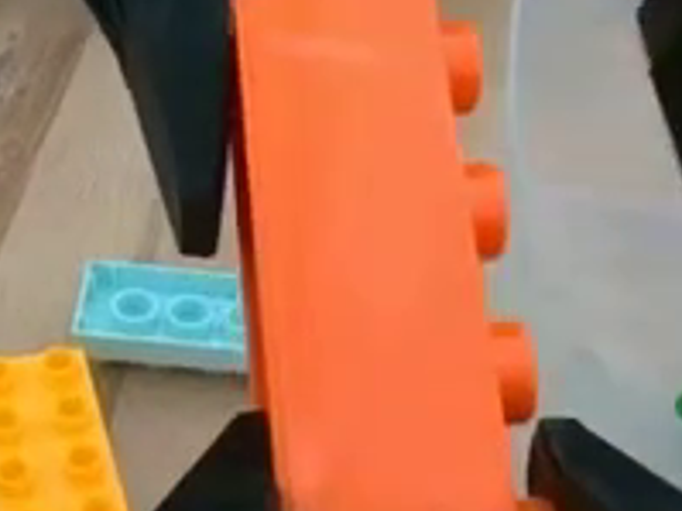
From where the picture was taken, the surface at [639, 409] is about 8.8 inches away.
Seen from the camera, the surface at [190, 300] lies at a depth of 12.5 inches.
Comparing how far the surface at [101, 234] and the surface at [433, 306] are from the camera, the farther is the surface at [101, 234].
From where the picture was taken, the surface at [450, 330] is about 3.5 inches away.
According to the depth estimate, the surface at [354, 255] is 3.6 inches from the camera.
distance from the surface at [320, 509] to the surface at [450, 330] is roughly 0.7 inches
